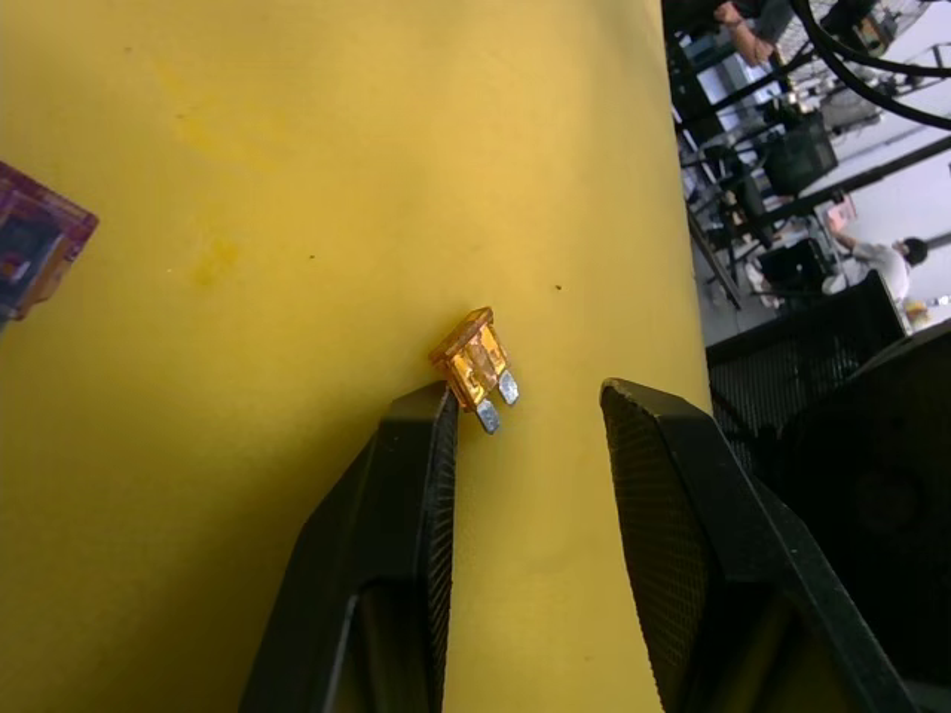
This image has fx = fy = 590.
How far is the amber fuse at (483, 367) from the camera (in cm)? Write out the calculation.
Real size ≈ 1.7 cm
Edge pixels: (456, 326), (508, 404)
Size in the image = sqrt((508 - 456)^2 + (404 - 326)^2) = 94 px
Depth = focal length * real size / size in the image = 590 * 1.7 / 94 = 10.7 cm
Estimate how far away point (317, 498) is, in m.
0.075
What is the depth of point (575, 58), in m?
0.201
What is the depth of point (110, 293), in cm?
6.4
